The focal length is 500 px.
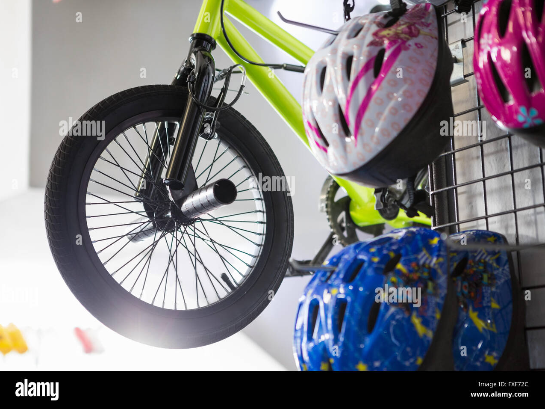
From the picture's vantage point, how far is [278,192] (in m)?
1.16

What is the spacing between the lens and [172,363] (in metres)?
2.42

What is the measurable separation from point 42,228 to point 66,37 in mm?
921

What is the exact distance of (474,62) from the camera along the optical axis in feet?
2.47

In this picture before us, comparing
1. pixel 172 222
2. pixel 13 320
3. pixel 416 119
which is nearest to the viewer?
pixel 416 119

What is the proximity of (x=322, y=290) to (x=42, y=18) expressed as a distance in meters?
2.08

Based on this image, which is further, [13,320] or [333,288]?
[13,320]

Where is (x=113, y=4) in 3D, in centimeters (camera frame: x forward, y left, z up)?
(254, 81, 102)

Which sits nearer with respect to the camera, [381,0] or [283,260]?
[283,260]

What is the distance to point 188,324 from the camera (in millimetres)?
995

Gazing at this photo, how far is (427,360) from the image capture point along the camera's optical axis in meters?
0.77

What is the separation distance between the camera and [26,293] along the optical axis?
2268mm

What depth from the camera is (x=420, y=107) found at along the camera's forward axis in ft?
2.70

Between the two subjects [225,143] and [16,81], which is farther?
[16,81]

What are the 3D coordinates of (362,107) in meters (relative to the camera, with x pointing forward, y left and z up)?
(0.87, -0.16, 0.17)

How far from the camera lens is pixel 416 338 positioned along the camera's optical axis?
30.5 inches

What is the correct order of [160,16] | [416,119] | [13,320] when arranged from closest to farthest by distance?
1. [416,119]
2. [13,320]
3. [160,16]

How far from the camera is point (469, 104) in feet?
3.52

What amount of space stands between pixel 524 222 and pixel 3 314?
212cm

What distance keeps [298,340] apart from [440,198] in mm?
469

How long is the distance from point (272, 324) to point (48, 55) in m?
1.75

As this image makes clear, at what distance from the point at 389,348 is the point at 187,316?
42 centimetres

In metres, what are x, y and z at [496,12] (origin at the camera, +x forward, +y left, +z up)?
(0.72, -0.32, 0.28)
